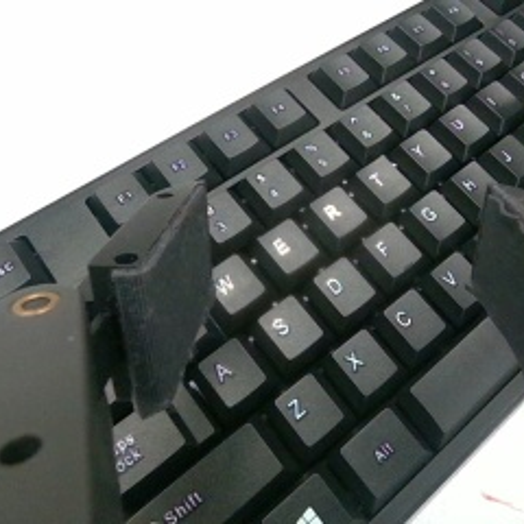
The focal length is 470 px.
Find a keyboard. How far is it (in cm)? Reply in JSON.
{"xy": [354, 385], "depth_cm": 12.2}
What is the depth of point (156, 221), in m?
0.087
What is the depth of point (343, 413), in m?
0.119
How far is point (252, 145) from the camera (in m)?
0.149
